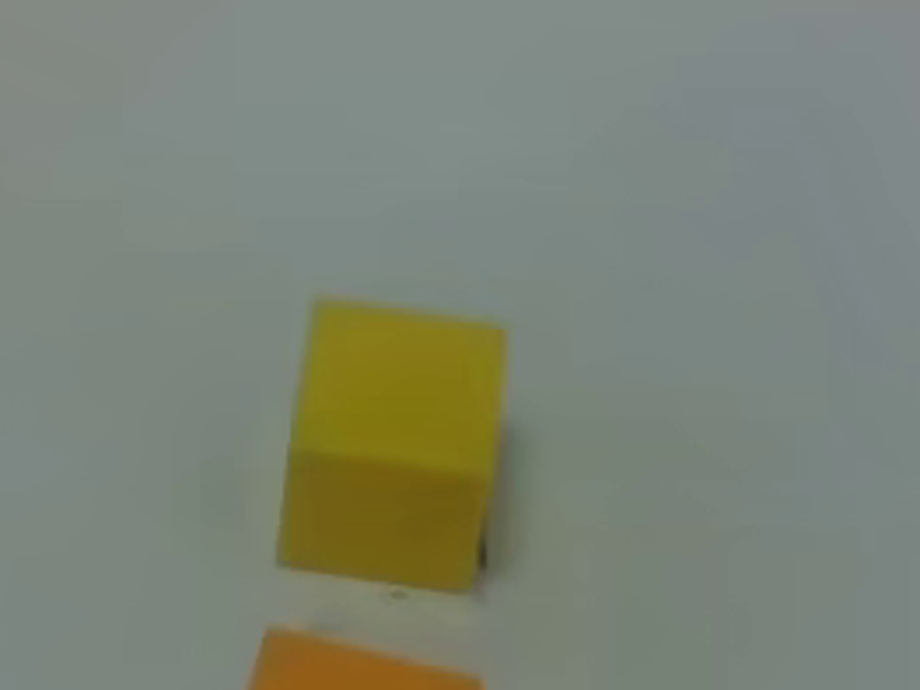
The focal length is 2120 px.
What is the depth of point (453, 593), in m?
0.437
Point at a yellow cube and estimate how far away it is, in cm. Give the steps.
Position in the image: (393, 432)
Opposite edges: (374, 578), (415, 312)
Size in the image = √((415 − 374)² + (578 − 312)²) = 269 px
Actual size ≈ 5.5 cm
Depth = focal length × actual size ÷ size in the image = 2120 × 5.5 ÷ 269 = 43.3 cm
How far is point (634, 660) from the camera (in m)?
0.431
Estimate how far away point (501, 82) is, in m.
0.538
